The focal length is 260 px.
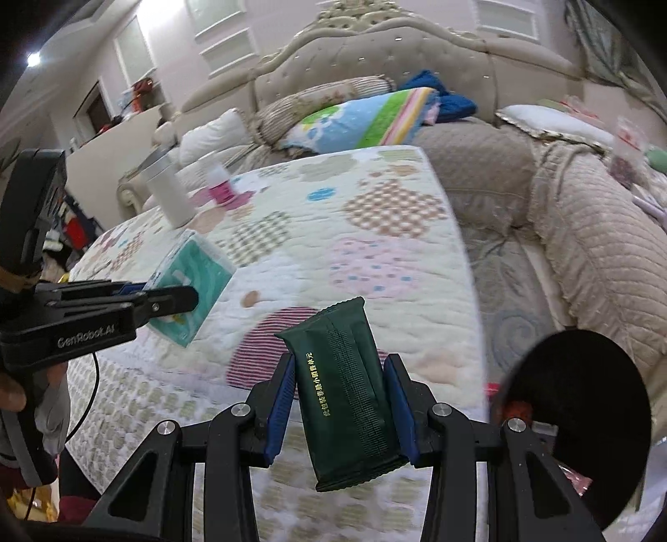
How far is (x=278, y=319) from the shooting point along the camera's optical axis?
225 millimetres

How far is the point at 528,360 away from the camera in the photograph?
0.535ft

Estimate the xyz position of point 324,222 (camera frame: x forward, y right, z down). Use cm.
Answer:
(31.0, -1.3, -9.1)

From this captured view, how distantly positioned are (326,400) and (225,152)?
1.78 meters

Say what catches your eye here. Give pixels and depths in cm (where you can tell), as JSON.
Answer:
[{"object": "dark-green foil wrapper", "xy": [346, 400], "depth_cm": 10.1}, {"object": "round black bin", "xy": [584, 413]}]

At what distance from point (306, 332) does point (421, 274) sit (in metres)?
0.14

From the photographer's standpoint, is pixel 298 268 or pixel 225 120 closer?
pixel 298 268

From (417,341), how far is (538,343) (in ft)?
0.37

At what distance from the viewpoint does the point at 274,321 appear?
22.4 cm

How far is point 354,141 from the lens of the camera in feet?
2.73

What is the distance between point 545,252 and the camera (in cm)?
77.9

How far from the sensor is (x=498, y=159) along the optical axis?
734mm

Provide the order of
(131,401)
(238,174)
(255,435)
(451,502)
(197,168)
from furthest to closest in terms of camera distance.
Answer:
(197,168)
(238,174)
(131,401)
(255,435)
(451,502)

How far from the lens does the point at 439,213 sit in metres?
0.28

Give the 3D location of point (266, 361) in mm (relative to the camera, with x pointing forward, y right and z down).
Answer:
(199, -56, 53)

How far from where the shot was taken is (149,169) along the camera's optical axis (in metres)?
0.34

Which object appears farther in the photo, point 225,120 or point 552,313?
point 225,120

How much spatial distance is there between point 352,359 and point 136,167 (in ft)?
7.08
